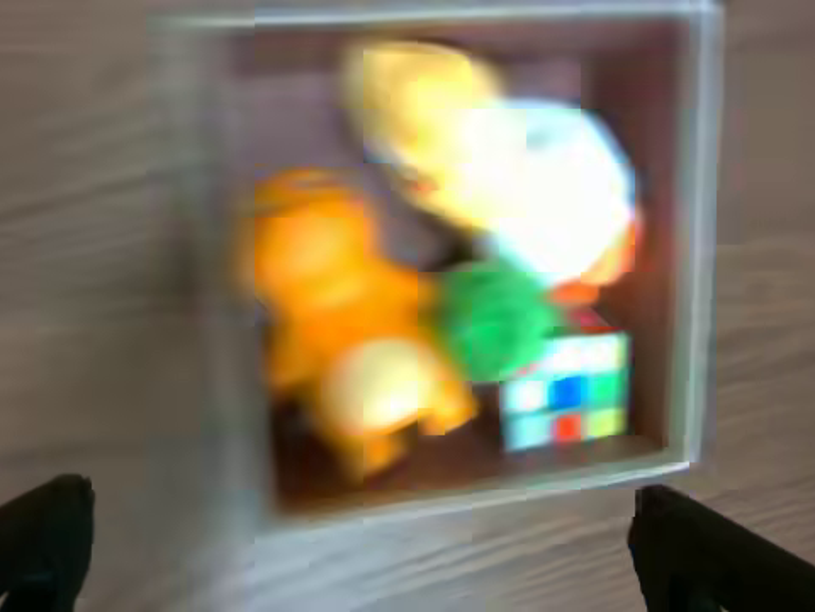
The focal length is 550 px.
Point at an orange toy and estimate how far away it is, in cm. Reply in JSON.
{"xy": [357, 359], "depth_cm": 24.4}
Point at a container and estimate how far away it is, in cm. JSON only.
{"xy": [613, 56], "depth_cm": 25.6}
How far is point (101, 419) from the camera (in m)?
0.296
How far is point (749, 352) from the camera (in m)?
0.344
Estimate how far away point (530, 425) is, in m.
0.265
